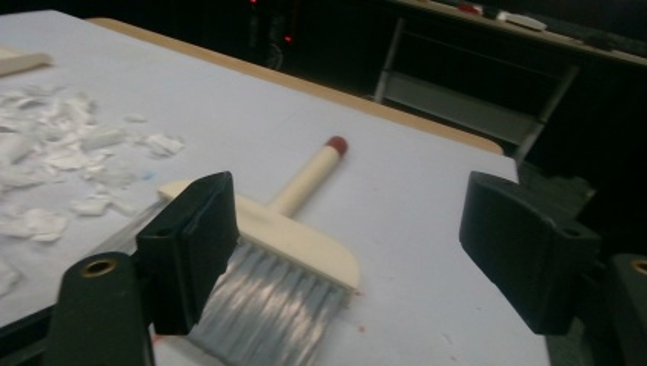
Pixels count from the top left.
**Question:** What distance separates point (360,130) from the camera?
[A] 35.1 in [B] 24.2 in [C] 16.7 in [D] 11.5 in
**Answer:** [C]

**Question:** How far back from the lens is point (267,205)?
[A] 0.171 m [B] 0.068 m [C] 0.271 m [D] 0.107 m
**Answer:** [C]

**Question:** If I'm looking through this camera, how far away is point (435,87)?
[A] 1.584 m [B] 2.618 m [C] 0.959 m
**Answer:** [A]

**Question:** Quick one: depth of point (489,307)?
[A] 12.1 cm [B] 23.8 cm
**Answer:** [B]

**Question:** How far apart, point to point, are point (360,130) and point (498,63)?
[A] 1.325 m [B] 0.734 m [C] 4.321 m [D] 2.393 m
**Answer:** [A]

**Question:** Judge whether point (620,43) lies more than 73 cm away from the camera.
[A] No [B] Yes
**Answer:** [B]

